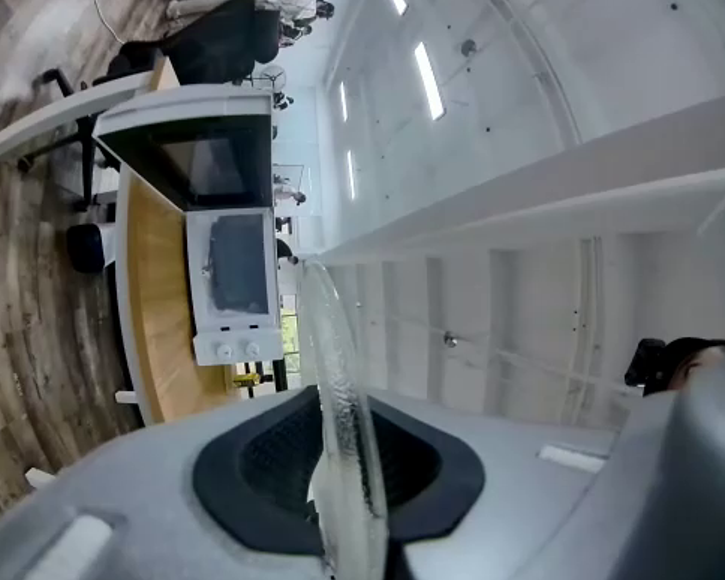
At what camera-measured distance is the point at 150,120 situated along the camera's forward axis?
0.512 ft

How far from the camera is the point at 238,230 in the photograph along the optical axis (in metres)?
0.53

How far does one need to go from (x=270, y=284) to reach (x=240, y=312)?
0.12 meters

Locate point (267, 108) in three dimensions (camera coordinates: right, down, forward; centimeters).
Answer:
(-10.9, -22.0, 20.9)

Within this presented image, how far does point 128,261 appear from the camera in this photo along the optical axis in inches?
10.69

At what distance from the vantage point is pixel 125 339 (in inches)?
11.12

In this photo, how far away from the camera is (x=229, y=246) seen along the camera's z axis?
1.728 feet

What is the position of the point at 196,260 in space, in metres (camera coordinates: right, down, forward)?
(-0.433, -0.076, 0.495)

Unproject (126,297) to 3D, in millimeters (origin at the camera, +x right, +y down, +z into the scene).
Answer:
(-415, 19, 275)

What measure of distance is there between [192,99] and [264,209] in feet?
1.23

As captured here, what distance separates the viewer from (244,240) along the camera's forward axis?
0.54 metres

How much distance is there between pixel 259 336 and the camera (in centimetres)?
55.8

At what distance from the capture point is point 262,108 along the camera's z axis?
0.21 metres

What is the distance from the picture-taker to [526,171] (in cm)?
91.2
